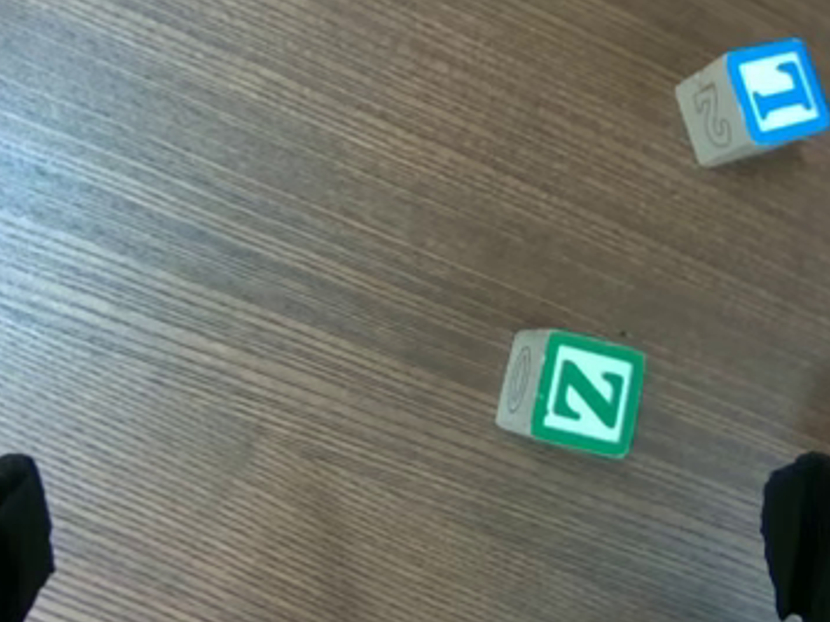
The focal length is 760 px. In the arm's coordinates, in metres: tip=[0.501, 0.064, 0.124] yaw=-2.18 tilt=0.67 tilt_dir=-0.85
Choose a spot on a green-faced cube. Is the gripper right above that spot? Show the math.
Green-faced cube: pixel (571, 386)
Spot straight below the gripper: (334, 426)
Gap right in the picture: about 0.062 m
Gap up in the picture: about 0.012 m
Picture right, in the arm's axes = (cos(yaw), sin(yaw)) = (cos(-2.18), sin(-2.18)) = (-0.572, -0.820)
Picture up, in the arm's axes = (-sin(yaw), cos(yaw)) = (0.820, -0.572)
Move = gap right * picture right + gap up * picture up = 0.062 * (-0.572, -0.820) + 0.012 * (0.820, -0.572) = (-0.026, -0.058) m
Target = tip + move = (0.501, 0.064) + (-0.026, -0.058) = (0.475, 0.006) m
Length of the move = sqrt((-0.026)^2 + (-0.058)^2) = 0.064 m
Lined up (within 0.02 m)? 0.064 >= 0.02, so no
